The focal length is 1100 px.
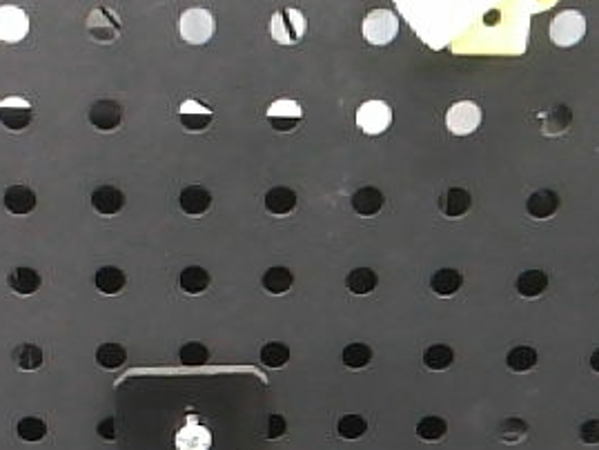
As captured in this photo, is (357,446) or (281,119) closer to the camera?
(281,119)

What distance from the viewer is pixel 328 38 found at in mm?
185

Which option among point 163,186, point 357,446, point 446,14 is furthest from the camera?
point 357,446

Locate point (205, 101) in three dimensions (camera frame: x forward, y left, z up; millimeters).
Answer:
(187, 16, 21)

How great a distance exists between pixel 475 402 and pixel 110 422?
70mm

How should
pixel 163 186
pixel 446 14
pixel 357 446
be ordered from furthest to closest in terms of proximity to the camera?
pixel 357 446, pixel 163 186, pixel 446 14

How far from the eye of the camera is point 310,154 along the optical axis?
19.1cm

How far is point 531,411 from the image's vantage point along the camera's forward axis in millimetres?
211

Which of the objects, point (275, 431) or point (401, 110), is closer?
point (401, 110)

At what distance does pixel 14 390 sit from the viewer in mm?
202

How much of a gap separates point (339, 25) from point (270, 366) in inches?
2.55

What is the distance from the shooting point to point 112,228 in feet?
0.63

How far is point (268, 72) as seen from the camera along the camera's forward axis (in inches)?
7.32

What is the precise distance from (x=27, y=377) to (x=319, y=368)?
0.06 meters

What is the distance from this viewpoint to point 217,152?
189 millimetres

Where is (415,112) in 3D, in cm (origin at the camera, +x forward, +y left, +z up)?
(19.1, -2.0, 1.9)

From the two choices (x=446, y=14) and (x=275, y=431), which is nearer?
(x=446, y=14)

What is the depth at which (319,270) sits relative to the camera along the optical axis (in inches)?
7.81

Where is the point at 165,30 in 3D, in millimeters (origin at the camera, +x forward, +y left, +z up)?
(183, 22, 33)

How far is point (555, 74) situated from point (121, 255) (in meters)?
0.08

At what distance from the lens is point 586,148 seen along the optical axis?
7.66 inches

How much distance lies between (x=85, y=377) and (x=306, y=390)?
42 mm

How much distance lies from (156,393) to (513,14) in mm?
93
